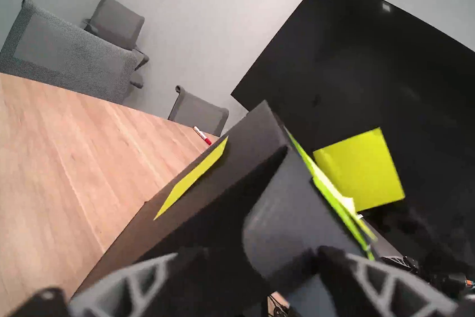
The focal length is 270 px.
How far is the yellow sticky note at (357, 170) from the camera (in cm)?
28.5
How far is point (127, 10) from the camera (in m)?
2.134
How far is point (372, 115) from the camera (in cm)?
134.7
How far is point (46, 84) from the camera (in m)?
0.705
